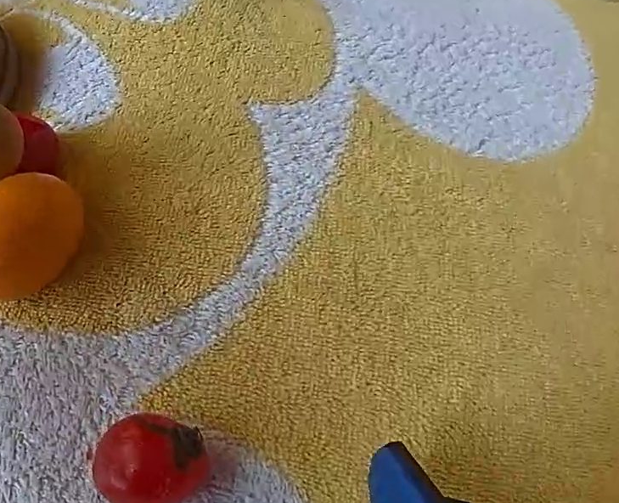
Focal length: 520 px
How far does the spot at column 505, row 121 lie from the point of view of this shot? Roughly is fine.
~207 millimeters.

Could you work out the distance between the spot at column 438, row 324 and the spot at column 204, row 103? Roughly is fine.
~120 millimeters.

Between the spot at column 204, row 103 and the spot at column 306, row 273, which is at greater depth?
The spot at column 204, row 103.

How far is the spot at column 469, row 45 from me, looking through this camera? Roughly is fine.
~224 millimeters.

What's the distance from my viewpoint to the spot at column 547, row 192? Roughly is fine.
~190 millimeters.

